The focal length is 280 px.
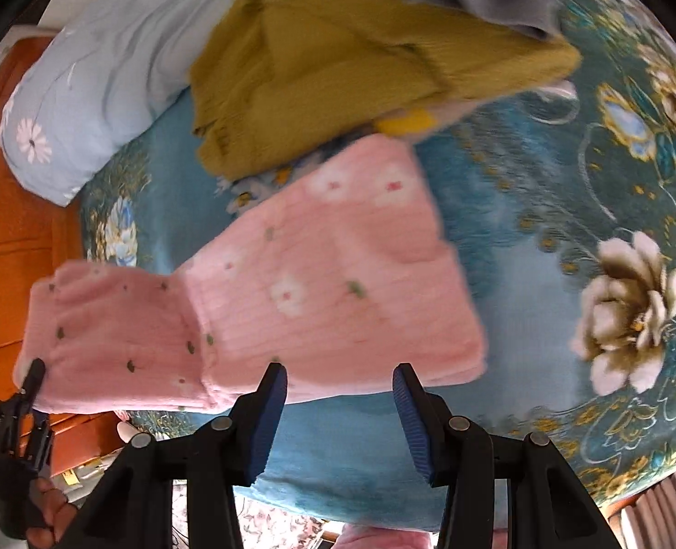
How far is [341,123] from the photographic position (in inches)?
9.08

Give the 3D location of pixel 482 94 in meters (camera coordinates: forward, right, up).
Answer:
(0.143, 0.097, 0.123)

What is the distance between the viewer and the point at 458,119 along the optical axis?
8.46 inches

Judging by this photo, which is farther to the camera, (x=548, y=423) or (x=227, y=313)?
(x=227, y=313)

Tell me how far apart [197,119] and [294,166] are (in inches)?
8.25

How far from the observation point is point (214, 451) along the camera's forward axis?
0.061 m

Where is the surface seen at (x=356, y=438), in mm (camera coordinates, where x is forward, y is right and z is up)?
(290, 23, -191)

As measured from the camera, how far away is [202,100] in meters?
0.337

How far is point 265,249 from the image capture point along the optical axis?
0.266m

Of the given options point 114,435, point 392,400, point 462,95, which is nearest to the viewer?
point 462,95

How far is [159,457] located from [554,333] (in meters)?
0.281

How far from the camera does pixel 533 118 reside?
0.185m

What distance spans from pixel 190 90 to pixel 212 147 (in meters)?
0.214

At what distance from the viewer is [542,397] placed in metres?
0.196

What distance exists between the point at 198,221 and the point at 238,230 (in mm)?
145

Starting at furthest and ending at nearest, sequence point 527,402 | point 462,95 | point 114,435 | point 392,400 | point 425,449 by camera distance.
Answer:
point 114,435 > point 392,400 > point 527,402 > point 462,95 > point 425,449

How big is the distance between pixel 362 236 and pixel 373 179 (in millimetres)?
47

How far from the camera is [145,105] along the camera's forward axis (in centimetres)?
37.1

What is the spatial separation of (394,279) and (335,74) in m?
0.187

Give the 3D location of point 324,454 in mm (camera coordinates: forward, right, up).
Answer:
(311, -17, -232)

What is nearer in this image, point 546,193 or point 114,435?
point 546,193

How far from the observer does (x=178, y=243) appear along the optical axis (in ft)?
1.330

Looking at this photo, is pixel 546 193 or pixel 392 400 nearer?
pixel 546 193
